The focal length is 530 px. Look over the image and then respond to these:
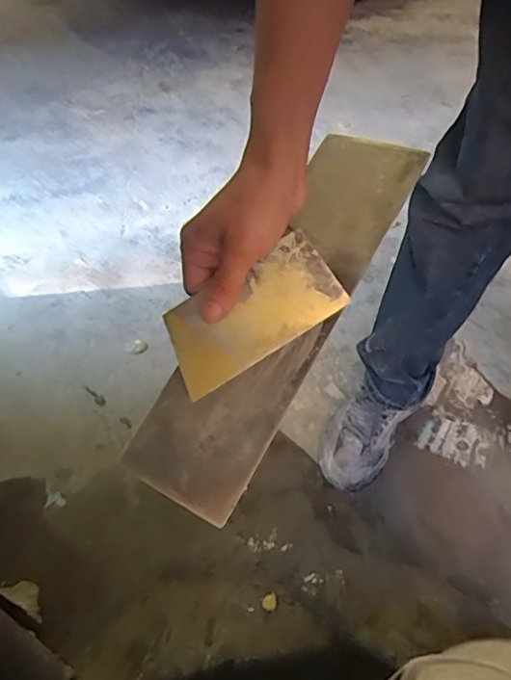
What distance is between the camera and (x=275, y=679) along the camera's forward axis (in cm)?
72.2

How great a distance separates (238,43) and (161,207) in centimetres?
119.7

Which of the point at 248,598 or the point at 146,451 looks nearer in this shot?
the point at 146,451

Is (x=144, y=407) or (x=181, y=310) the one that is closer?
(x=181, y=310)

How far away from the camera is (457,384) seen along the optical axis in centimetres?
96.4

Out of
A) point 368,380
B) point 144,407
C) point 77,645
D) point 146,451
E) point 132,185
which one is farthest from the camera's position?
point 132,185

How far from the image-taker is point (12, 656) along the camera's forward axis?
53.3cm

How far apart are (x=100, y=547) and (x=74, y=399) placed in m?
0.302

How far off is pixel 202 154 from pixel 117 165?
0.889 ft

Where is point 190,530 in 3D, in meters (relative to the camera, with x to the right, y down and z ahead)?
(-0.100, 0.291, 0.817)

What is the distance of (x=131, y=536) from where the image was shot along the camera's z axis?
2.694ft

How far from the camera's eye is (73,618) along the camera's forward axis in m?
0.729

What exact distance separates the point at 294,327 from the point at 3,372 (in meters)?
0.869

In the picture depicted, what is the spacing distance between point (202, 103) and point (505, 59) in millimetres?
1548

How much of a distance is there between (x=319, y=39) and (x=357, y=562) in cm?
66.5

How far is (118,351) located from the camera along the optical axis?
109.7cm

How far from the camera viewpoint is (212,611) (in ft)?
2.398

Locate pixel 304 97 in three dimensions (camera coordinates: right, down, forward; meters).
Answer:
(0.035, -0.176, 0.387)

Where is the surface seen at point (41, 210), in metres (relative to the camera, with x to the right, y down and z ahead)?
(-0.608, -0.369, 1.521)

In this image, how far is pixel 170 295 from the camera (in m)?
1.203

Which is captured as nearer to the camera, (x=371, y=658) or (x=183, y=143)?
(x=371, y=658)

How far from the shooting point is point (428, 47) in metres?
2.045

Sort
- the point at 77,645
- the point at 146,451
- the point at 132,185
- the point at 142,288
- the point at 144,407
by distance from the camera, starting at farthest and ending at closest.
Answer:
1. the point at 132,185
2. the point at 142,288
3. the point at 144,407
4. the point at 77,645
5. the point at 146,451
